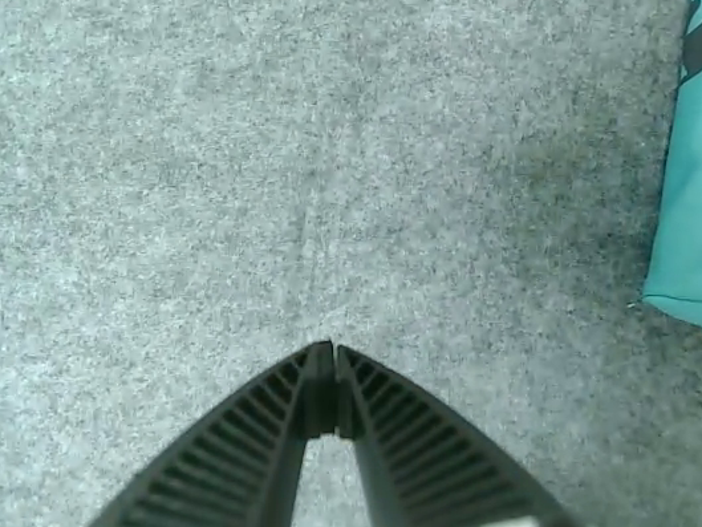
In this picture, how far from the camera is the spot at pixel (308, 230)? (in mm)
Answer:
274 mm
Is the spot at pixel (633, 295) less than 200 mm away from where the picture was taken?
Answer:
nope
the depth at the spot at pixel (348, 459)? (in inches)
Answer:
10.5 in
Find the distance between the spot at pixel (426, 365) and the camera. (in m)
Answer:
0.265 m
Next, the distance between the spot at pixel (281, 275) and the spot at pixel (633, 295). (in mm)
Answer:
155 mm
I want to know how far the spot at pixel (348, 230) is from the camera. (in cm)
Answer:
27.2 cm
